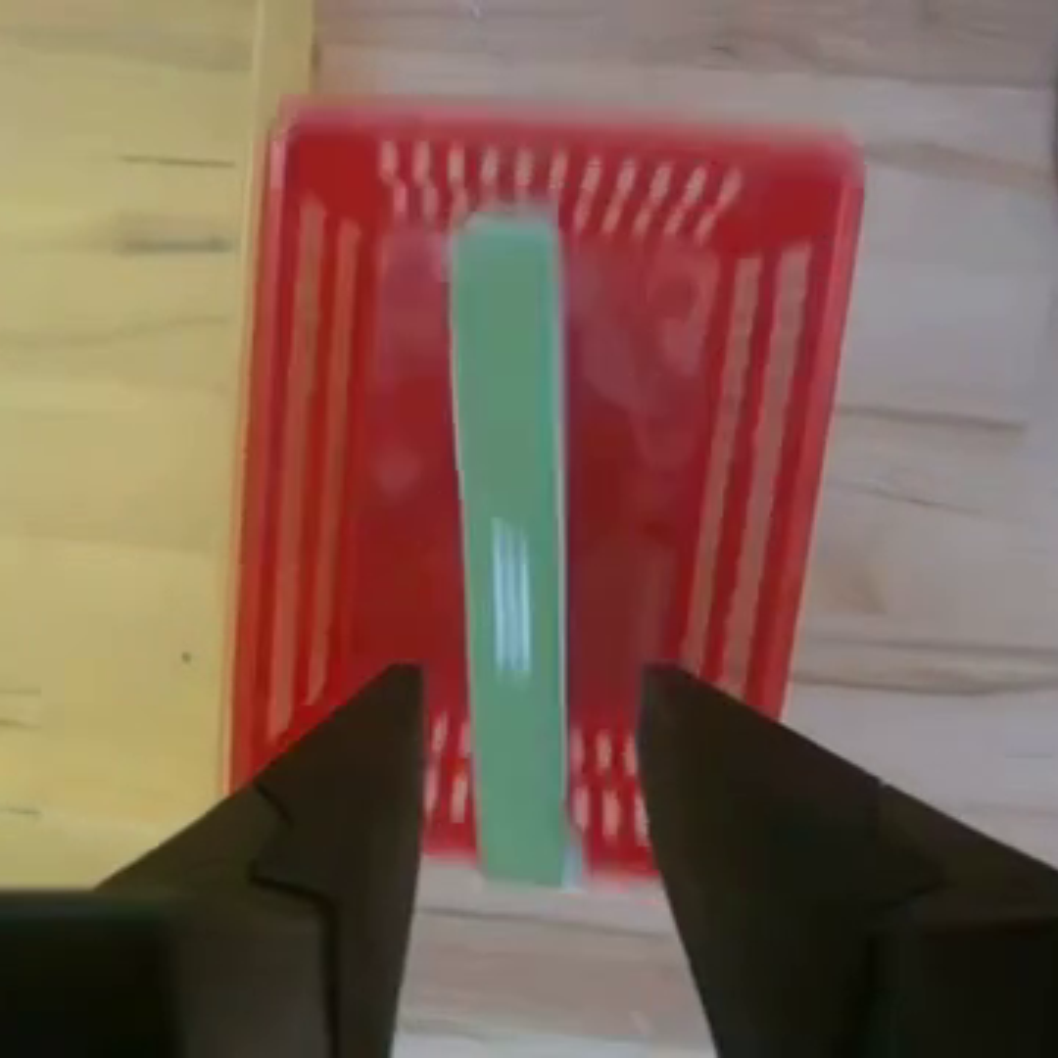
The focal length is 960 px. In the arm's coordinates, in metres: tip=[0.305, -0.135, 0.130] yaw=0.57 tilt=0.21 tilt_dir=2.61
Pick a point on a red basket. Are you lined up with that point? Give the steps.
Red basket: pixel (706, 210)
Where the gripper would land: (535, 589)
Offset right in the image ≈ 0.033 m
Offset up in the image ≈ 0.069 m
Image right, in the arm's axes = (cos(yaw), sin(yaw)) = (cos(0.57), sin(0.57)) = (0.842, 0.540)
Image up, in the arm's axes = (-sin(yaw), cos(yaw)) = (-0.540, 0.842)
Move = offset right × image right + offset up × image up = 0.033 × (0.842, 0.540) + 0.069 × (-0.540, 0.842) = (-0.009, 0.076) m
Target = tip + move = (0.305, -0.135) + (-0.009, 0.076) = (0.296, -0.059) m
Length of the move = √((-0.009)² + 0.076²) = 0.077 m
Lined up (within 0.02 m)? 0.077 ≥ 0.02, so no
